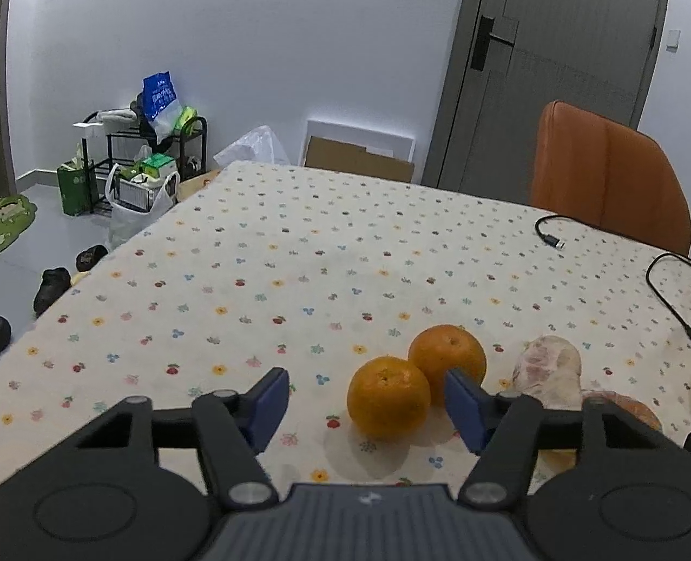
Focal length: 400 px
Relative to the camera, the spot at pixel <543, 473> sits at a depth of 166 mm.
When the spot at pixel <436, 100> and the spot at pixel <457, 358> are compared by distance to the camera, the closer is the spot at pixel <457, 358>.
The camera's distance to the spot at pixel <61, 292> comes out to 1222 mm.
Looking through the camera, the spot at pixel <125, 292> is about 242 mm away.
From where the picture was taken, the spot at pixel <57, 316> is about 209 mm away.
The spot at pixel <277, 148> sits 1539 mm from the camera.
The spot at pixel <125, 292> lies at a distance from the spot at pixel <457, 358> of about 212 mm.
